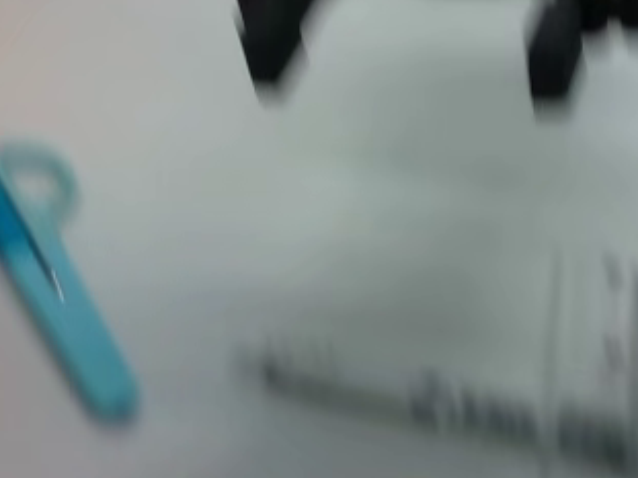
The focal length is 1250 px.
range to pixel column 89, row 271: 396 mm
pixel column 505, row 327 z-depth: 401 mm
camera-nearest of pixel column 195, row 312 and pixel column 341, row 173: Pixel column 195, row 312
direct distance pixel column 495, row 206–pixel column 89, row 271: 150 mm
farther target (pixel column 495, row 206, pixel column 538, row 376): Pixel column 495, row 206
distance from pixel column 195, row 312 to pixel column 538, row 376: 107 mm
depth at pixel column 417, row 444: 356 mm
